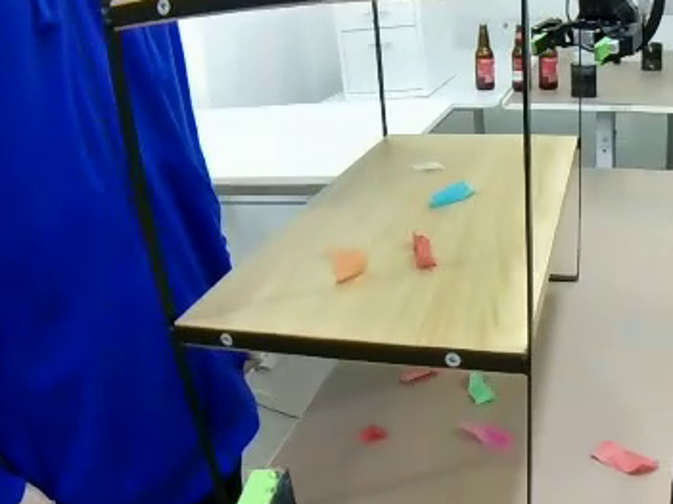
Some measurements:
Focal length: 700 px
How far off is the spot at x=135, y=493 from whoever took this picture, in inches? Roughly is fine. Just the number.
26
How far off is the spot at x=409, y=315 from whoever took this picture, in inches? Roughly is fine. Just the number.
14
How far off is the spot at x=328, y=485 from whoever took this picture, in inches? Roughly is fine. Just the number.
19
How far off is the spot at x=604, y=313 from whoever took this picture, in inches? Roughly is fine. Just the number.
25
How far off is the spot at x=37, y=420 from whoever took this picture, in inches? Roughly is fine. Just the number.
23
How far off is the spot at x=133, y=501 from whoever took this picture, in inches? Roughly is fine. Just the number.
26
